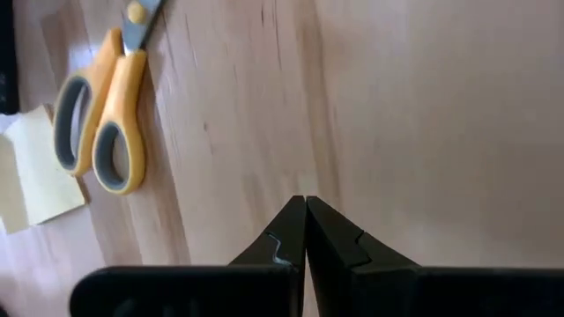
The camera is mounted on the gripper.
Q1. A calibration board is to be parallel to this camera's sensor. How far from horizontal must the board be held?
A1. 26 degrees

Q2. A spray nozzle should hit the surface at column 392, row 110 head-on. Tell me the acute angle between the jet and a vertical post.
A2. 0 degrees

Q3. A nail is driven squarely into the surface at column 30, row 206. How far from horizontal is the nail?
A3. 82 degrees

